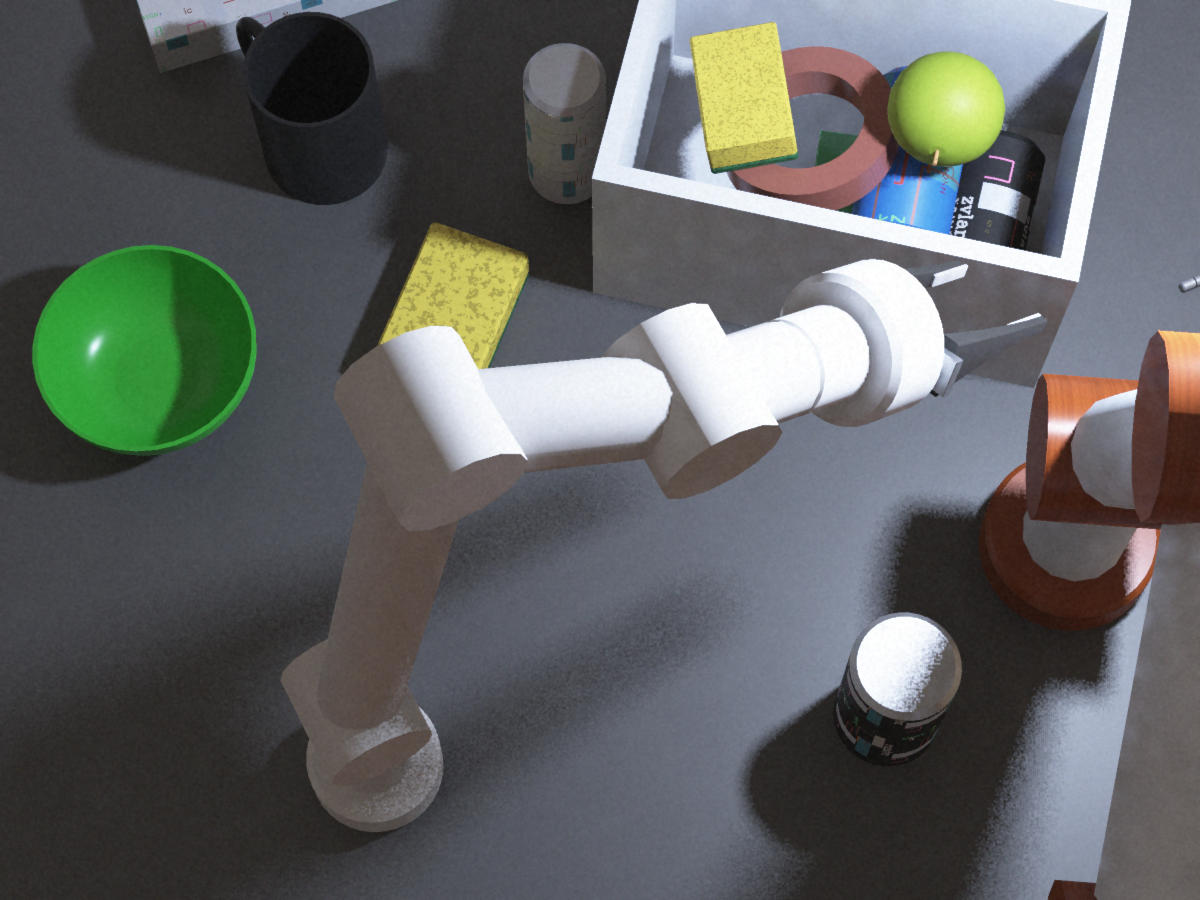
| distance from camera to the can at pixel (564,121) | 1.63 meters |
| the can at pixel (564,121) / the sponge at pixel (743,98) distance | 0.11 meters |
| the sponge at pixel (743,98) distance from viewpoint | 1.61 meters |
| pixel (104,73) / pixel (1136,491) distance | 0.90 meters |
| pixel (253,704) distance to camera | 1.62 meters |
